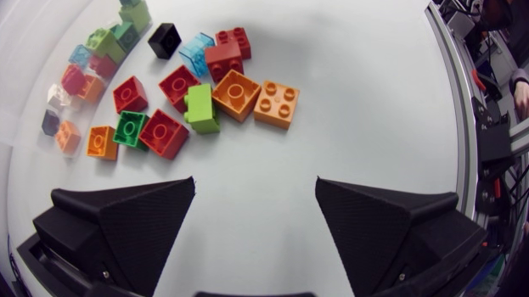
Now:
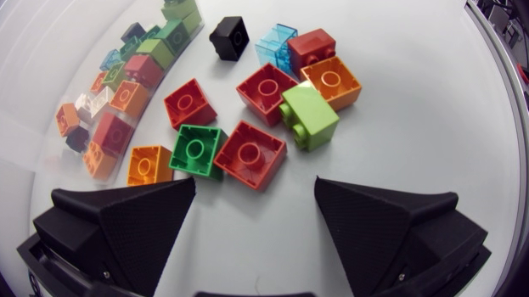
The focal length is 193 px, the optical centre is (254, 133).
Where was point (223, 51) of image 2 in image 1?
[158, 52]
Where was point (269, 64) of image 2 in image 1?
[183, 67]
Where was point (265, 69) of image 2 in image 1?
[179, 70]
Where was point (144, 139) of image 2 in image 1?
[100, 120]
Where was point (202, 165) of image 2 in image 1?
[133, 139]
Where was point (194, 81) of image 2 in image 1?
[133, 77]
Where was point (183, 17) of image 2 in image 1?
[134, 20]
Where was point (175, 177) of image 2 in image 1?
[119, 149]
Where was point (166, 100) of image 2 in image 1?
[114, 92]
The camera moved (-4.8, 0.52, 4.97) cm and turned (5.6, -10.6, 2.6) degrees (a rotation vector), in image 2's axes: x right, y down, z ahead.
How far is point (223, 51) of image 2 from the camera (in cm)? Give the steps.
Same point in image 1: (158, 52)
Lens distortion: too large to triangulate
Depth by eye ≈ 16.2 cm
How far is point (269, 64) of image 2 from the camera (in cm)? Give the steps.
Same point in image 1: (183, 67)
Lens distortion: too large to triangulate
Depth by eye ≈ 13.0 cm
